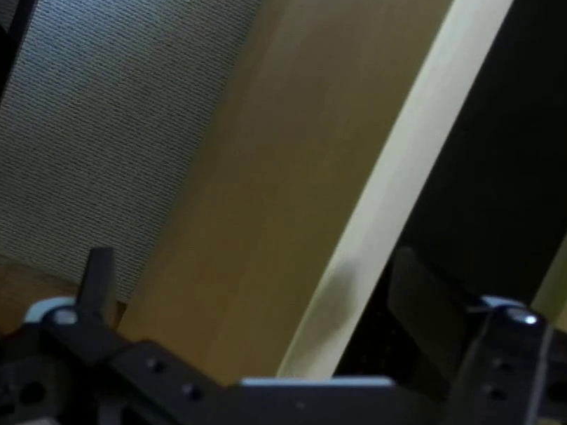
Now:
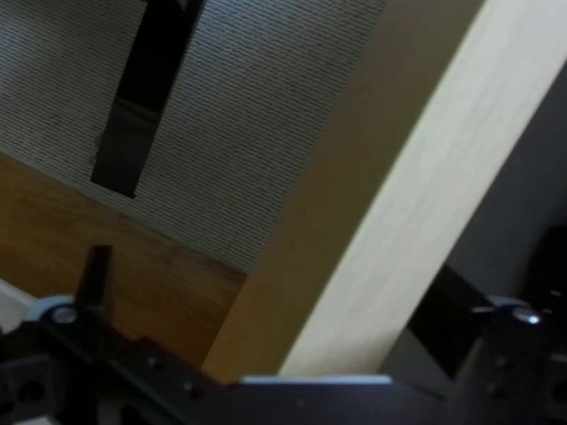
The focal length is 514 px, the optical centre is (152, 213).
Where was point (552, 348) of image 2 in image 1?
on the gripper
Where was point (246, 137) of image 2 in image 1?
[75, 154]
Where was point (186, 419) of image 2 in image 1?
on the gripper
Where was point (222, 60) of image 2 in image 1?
[48, 80]
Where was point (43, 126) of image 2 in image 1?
out of view
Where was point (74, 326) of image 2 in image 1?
on the gripper
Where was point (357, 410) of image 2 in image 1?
on the gripper
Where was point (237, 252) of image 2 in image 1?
[71, 265]
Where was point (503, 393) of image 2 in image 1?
on the gripper
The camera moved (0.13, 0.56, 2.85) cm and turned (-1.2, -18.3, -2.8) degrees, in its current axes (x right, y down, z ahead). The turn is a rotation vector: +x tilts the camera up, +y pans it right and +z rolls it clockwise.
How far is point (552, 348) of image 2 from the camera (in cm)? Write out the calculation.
In image 1: it moves with the camera, so can't triangulate
Depth ~ 10.8 cm
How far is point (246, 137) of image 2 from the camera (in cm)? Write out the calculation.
In image 1: (75, 154)
Lens distortion: small
Without the rotation = (75, 154) rotated by (1.2, 18.3, 2.8) degrees = (244, 143)
Parallax in y = 143 - 137 = 6 px, too small to triangulate
Depth ~ 81.5 cm
